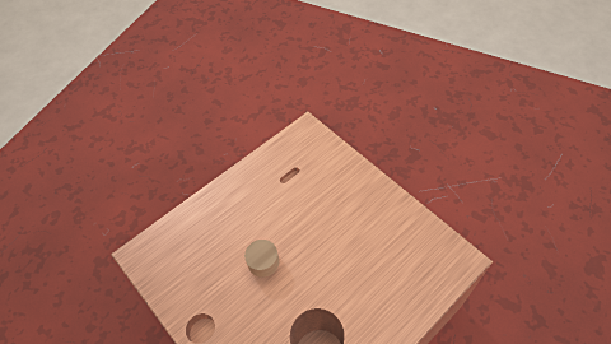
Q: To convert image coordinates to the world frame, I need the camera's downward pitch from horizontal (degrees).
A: 57 degrees.
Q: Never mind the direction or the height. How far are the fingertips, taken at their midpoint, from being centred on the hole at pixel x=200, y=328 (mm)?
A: 48mm.
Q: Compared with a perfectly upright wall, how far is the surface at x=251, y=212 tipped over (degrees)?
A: 90 degrees.
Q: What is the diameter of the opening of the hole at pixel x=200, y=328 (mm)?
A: 13mm.
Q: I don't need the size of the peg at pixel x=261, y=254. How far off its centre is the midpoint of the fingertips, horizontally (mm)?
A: 57mm.
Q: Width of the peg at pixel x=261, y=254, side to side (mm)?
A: 15mm.
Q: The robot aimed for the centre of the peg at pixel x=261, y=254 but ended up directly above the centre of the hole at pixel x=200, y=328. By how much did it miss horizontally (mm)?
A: 40mm.
